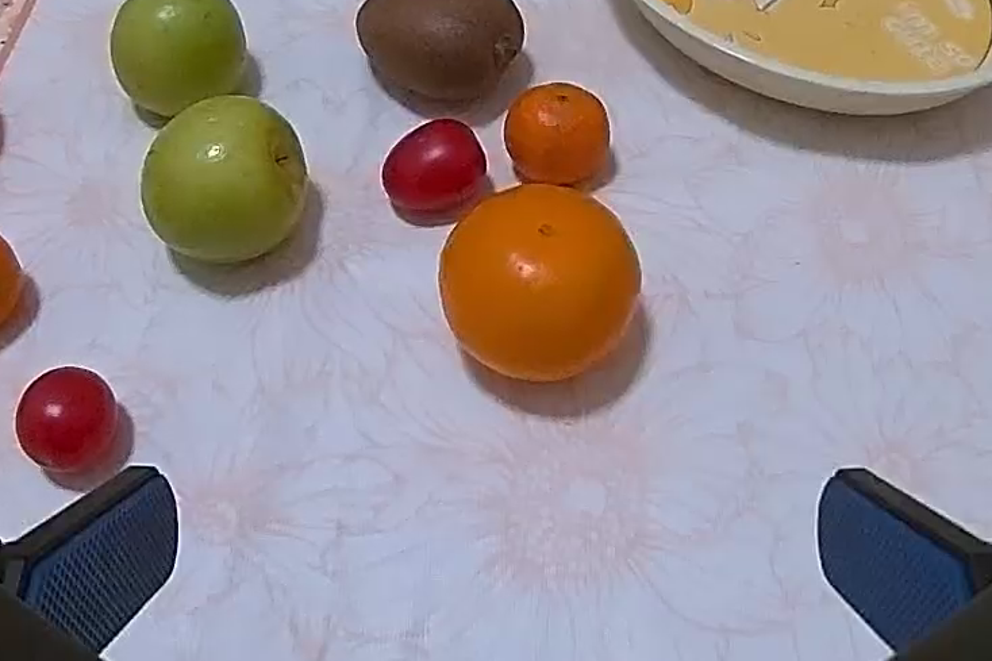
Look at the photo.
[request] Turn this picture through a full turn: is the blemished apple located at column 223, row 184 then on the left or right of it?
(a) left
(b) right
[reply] (a)
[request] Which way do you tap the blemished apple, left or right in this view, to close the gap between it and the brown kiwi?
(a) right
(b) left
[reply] (a)
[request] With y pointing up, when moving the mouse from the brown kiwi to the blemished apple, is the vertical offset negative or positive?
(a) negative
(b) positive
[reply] (a)
